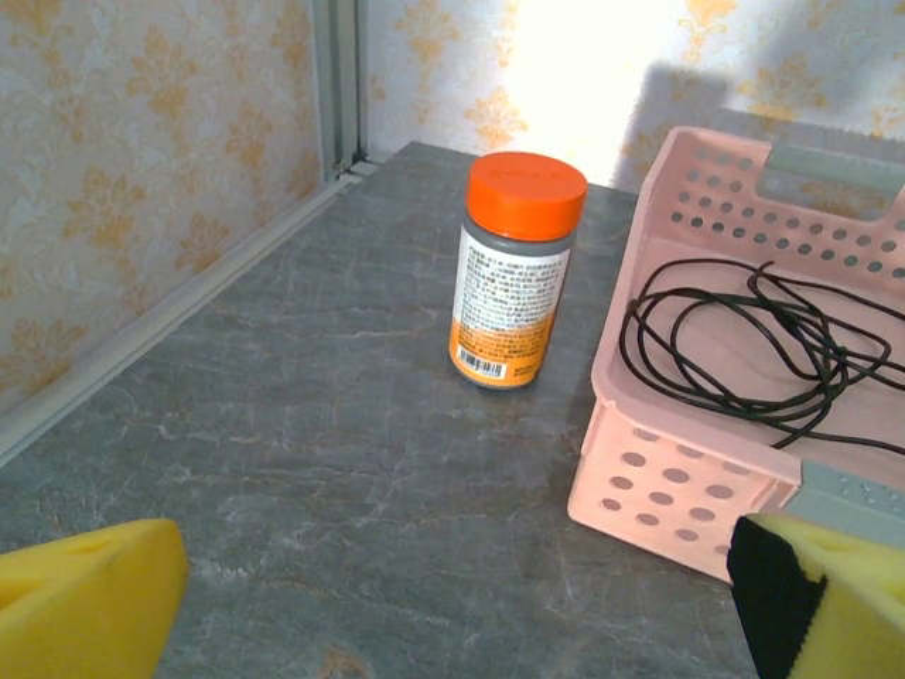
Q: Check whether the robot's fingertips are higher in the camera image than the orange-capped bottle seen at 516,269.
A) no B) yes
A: A
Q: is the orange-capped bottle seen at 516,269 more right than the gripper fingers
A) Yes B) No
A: A
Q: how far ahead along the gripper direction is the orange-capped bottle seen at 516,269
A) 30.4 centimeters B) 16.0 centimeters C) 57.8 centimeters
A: B
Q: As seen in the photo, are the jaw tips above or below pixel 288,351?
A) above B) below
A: B
